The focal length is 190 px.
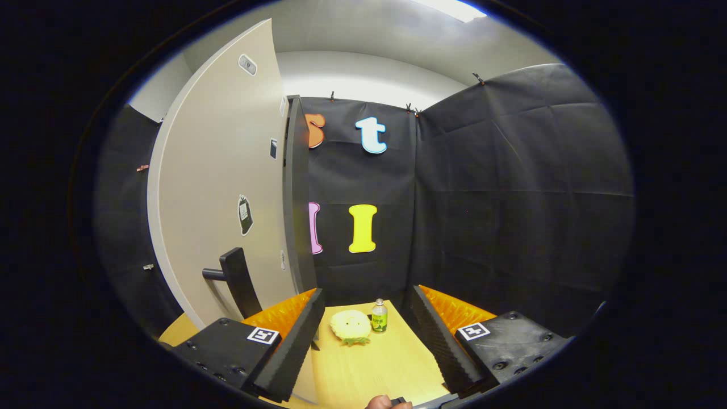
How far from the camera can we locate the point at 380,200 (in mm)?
1049

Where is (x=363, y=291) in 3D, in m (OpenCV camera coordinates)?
(-0.032, 0.562, 1.050)

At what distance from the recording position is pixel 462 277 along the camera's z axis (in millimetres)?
781

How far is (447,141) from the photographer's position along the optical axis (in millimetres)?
862

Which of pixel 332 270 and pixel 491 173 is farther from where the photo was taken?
pixel 332 270

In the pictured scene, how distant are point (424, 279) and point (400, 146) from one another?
0.941 metres

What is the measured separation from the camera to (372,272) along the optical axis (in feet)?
3.481

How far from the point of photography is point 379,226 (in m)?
1.056

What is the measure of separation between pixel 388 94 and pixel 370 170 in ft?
2.211

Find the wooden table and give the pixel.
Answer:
(369, 369)

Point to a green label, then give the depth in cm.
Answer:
(379, 320), 58.8 cm

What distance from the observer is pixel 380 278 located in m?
1.078

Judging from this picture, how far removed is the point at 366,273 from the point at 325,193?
1.896ft

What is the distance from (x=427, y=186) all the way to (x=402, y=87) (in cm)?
88.1

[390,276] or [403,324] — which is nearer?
[403,324]

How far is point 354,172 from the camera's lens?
3.270 ft

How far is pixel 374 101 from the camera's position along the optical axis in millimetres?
1009

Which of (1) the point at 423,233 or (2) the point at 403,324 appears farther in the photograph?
(1) the point at 423,233

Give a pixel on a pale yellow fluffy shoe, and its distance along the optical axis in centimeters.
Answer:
(351, 326), 59.2 centimeters

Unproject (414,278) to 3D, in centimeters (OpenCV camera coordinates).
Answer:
(29.7, 48.3, 109.4)
